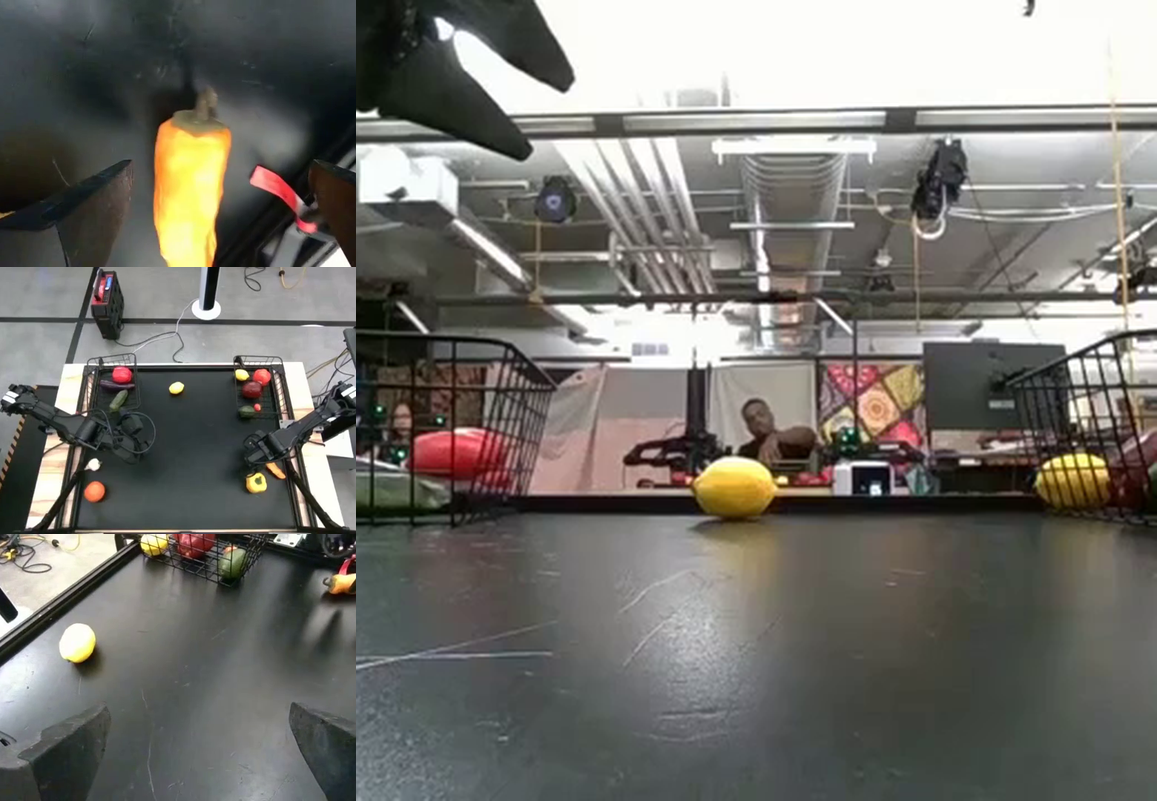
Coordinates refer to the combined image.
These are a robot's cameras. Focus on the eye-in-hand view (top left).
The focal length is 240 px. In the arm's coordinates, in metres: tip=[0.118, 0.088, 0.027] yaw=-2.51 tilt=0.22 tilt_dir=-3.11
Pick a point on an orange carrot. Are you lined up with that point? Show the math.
Orange carrot: pixel (190, 188)
Where the gripper would land: (224, 162)
Error right in the picture ≈ -0.016 m
Error up in the picture ≈ -0.012 m
Picture right, in the arm's axes = (cos(yaw), sin(yaw)) = (cos(-2.51), sin(-2.51)) = (-0.807, -0.590)
Picture up, in the arm's axes = (-sin(yaw), cos(yaw)) = (0.590, -0.807)
Move = error right × picture right + error up × picture up = -0.016 × (-0.807, -0.590) + (-0.012) × (0.590, -0.807) = (0.006, 0.019) m
New position = tip + move = (0.118, 0.088) + (0.006, 0.019) = (0.124, 0.107) m
Distance to move = √(0.006² + 0.019²) = 0.01992 m
Lined up (within 0.02 m)? 0.01992 < 0.02, so yes
